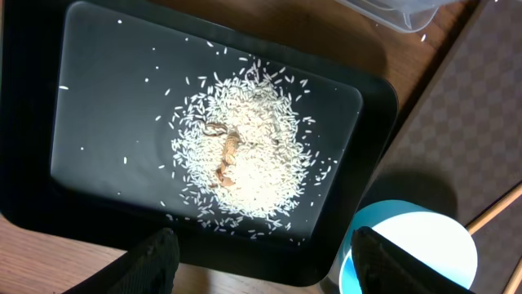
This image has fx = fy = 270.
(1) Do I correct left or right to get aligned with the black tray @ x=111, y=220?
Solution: Left
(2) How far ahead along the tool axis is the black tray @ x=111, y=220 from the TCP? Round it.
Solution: 0.11 m
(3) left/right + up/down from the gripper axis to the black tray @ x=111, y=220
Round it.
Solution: Left: 0.14 m, then down: 0.09 m
